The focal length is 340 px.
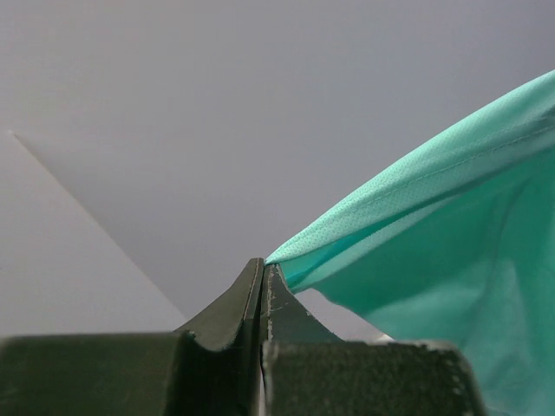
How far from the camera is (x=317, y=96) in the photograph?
0.685m

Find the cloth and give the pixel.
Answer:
(434, 251)

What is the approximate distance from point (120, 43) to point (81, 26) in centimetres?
7.2

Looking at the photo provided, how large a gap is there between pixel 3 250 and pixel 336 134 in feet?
2.088

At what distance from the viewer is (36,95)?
2.110 feet

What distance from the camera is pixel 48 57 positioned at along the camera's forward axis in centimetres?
62.3

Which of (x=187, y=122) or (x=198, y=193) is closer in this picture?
(x=187, y=122)

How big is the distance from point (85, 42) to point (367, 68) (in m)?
0.538

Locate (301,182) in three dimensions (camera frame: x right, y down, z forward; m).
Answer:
(0.040, -0.062, 0.744)

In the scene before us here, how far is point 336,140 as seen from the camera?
0.719 m

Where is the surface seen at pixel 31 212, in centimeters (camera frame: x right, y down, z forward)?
(-47.8, 0.4, 63.4)

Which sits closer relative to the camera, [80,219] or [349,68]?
[349,68]

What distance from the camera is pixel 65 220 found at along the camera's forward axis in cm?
68.9

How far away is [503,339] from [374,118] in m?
0.507

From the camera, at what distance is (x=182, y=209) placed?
74.2cm

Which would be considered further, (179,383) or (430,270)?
(430,270)

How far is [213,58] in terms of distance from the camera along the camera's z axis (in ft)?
2.113

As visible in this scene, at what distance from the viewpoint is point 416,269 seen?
0.901 ft
